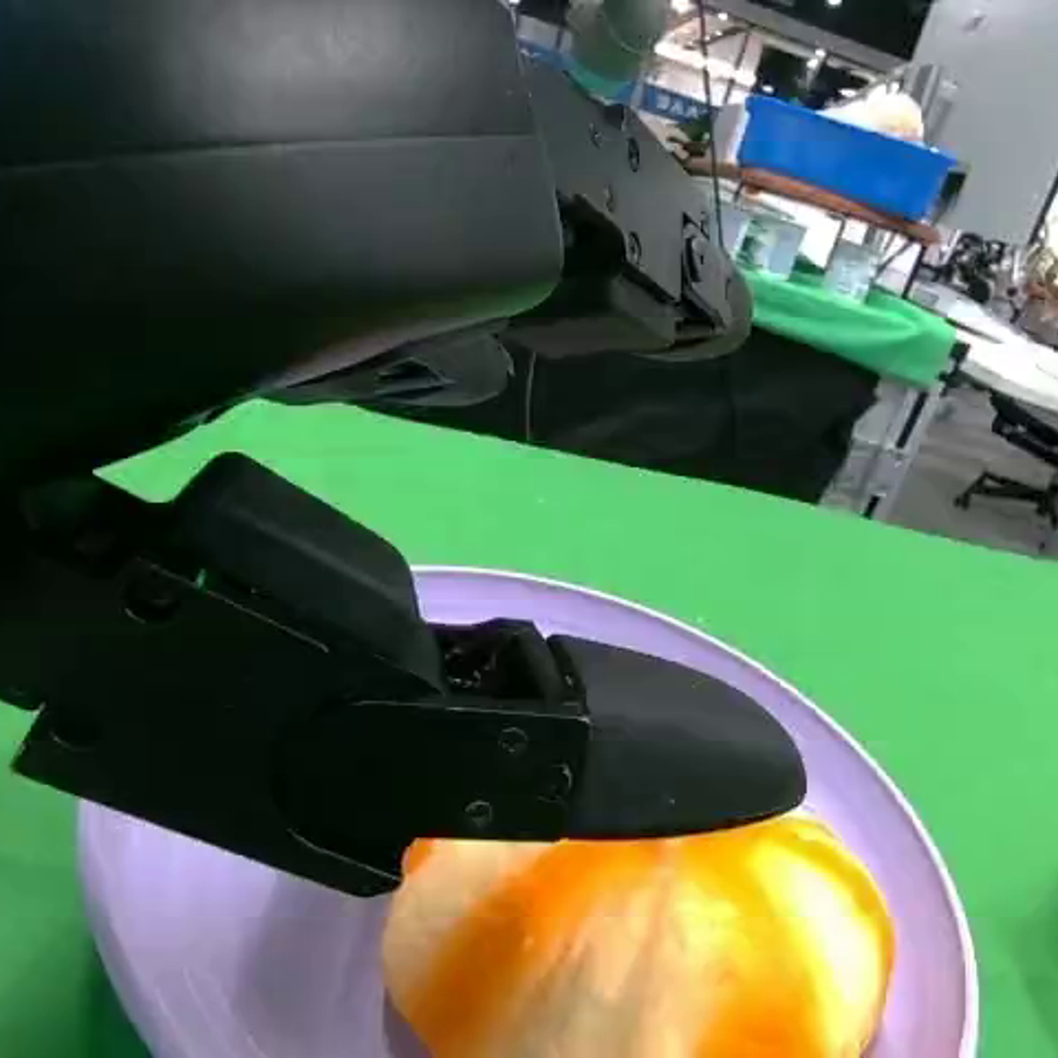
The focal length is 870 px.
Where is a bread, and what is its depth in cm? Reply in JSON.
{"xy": [635, 946], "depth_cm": 14.1}
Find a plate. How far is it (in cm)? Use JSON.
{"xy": [918, 851], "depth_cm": 22.0}
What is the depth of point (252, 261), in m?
0.060
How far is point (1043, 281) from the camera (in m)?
4.893
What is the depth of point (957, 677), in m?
0.372
